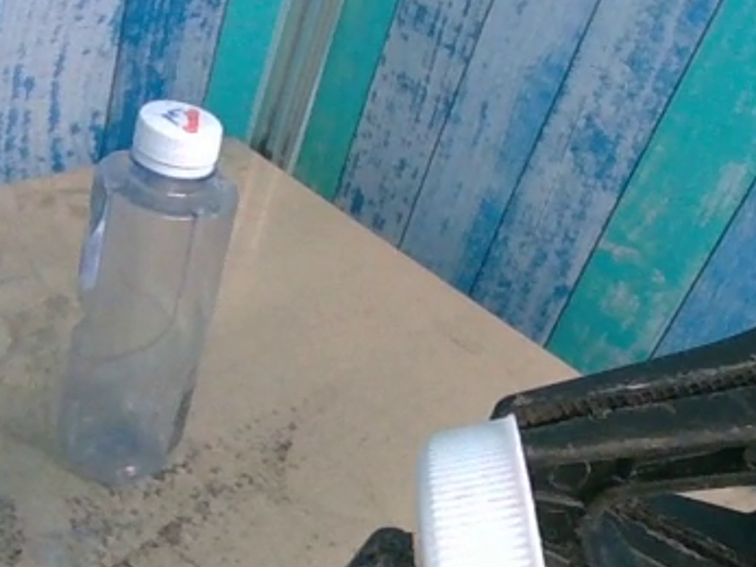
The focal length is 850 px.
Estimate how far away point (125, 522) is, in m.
0.386
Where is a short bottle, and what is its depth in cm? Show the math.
Pixel: (160, 201)
Opposite edges: (79, 283), (212, 305)
Size in the image = sqrt((212 - 79)^2 + (305 - 283)^2) = 135 px
Physical size ≈ 5.4 cm
Depth = focal length * physical size / size in the image = 850 * 5.4 / 135 = 34.0 cm
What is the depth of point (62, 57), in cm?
56.7
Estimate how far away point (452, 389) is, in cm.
56.3
